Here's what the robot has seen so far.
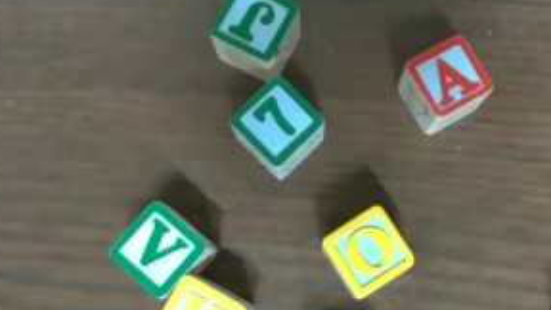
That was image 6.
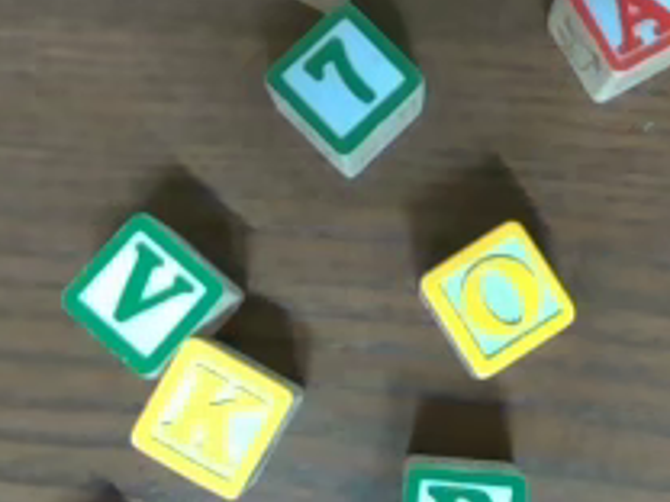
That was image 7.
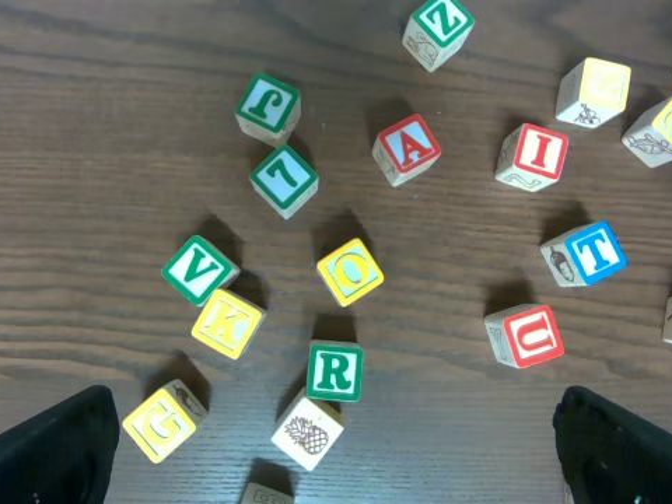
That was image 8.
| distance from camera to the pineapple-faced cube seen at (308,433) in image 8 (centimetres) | 24.9 |
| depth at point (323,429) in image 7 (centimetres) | 28.5 |
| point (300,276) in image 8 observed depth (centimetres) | 28.8 |
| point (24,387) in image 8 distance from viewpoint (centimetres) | 27.1 |
